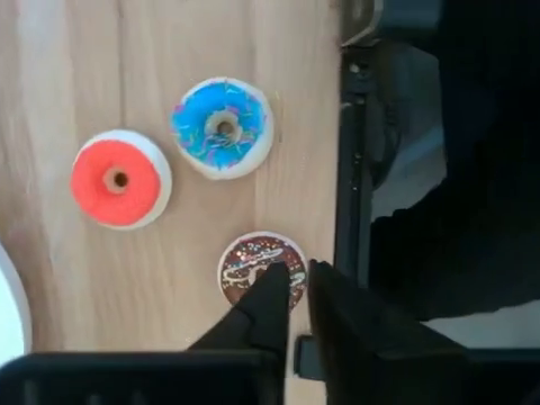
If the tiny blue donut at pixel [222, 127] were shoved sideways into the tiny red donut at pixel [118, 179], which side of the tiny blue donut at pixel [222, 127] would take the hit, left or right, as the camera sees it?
Left
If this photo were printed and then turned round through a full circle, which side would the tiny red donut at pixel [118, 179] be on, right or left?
Left
